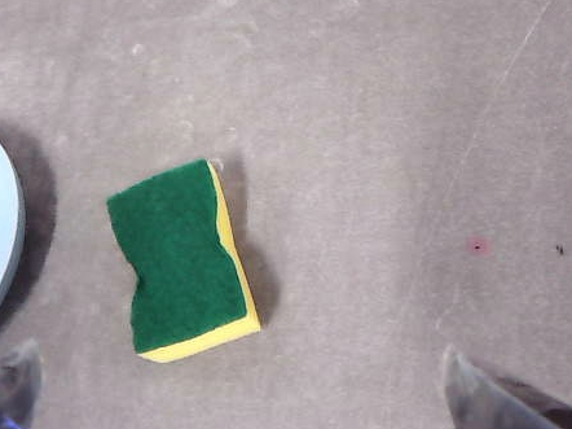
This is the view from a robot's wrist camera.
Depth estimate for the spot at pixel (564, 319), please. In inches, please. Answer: 11.1 inches, roughly.
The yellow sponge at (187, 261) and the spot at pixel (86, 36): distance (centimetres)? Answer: Around 22.8 centimetres, point to point.
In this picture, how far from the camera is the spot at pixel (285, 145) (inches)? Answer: It's 14.1 inches away.
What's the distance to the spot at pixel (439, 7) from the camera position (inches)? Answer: Its depth is about 14.3 inches.
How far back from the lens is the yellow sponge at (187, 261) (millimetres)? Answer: I'd estimate 314 millimetres.
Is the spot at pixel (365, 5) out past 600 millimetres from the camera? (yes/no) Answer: no
